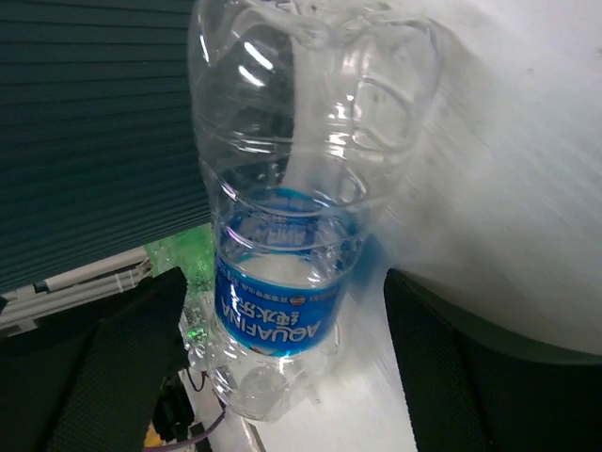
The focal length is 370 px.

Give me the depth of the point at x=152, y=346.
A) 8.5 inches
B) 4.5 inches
B
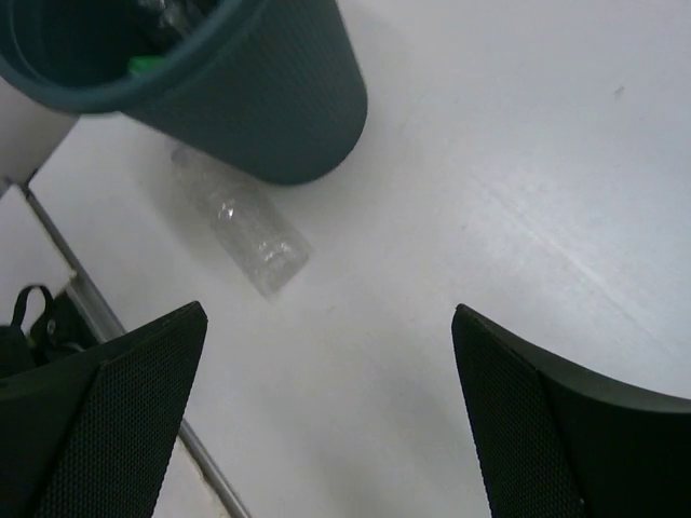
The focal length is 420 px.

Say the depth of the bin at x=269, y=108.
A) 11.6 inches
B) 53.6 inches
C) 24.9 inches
A
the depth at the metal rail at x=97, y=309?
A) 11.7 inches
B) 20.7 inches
B
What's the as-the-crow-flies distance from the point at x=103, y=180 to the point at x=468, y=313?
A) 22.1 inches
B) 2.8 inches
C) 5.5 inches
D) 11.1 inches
A
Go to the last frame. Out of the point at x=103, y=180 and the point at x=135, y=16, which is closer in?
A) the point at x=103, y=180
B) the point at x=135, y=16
B
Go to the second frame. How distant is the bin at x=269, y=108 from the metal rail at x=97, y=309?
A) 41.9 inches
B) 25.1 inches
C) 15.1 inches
C
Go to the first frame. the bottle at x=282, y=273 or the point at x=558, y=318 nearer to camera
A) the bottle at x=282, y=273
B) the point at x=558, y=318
B
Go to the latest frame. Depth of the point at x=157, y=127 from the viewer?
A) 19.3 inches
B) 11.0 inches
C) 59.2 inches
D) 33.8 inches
B
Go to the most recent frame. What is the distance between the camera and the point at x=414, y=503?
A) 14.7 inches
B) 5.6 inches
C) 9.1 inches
A
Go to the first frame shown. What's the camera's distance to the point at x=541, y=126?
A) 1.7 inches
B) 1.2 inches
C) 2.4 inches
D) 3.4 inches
D
